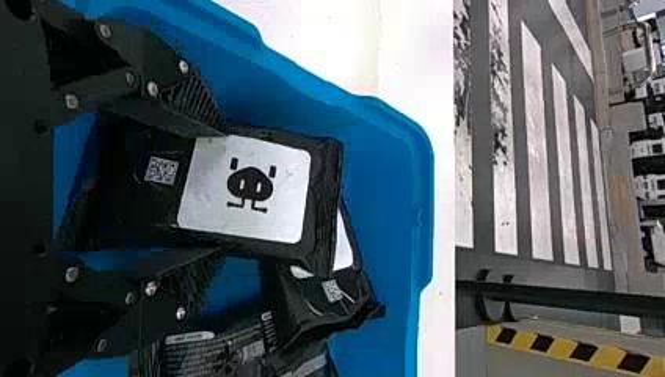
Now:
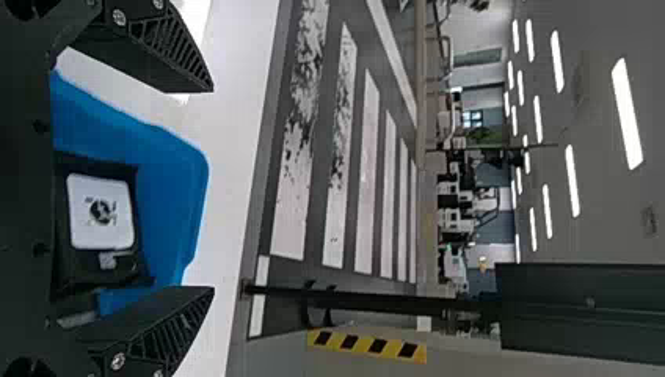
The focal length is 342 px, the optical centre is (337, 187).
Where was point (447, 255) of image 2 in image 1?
[657, 234]
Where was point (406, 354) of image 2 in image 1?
[631, 367]
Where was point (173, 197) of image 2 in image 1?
[393, 195]
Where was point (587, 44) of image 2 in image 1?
out of view
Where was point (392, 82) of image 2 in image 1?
[556, 28]
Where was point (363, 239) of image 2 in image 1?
[539, 221]
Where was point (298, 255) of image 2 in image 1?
[468, 242]
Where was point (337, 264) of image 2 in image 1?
[512, 251]
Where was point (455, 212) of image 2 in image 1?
[663, 179]
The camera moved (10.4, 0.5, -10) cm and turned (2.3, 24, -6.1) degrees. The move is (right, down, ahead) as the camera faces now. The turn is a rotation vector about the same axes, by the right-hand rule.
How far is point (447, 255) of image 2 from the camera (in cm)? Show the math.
Match in image 1: (657, 234)
Lens distortion: small
With the camera's turn undone = (657, 234) rotated by (-2.3, -24, 6.1) degrees = (451, 256)
Shift in x = 451 - 447 = 4 px, too small to triangulate
Depth ≈ 792.7 cm
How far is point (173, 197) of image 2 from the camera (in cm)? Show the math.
Match in image 1: (393, 195)
Lens distortion: small
With the camera's turn undone = (393, 195) rotated by (-2.3, -24, 6.1) degrees = (246, 207)
Shift in x = 246 - 173 = 73 px
Pixels from centre = 246 - 337 = -91 px
Depth = (focal length · move right - pixels from centre · move ahead) / shift = (342 · 10.4 - (-91) · (-10)) / 73 = (3556.8 - 910) / 73 = 2646.8 / 73 = 36.3 cm
